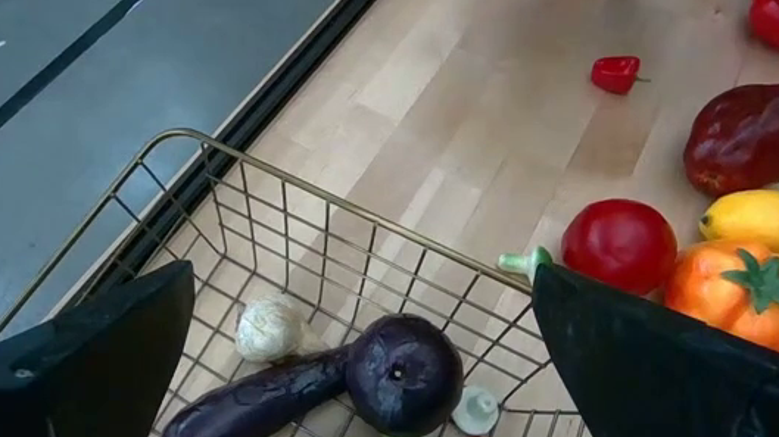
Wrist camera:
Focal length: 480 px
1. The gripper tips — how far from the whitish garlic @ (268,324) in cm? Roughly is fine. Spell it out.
twenty-two centimetres
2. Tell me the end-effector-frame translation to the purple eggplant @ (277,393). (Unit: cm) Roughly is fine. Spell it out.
four centimetres left / sixteen centimetres down / fourteen centimetres forward
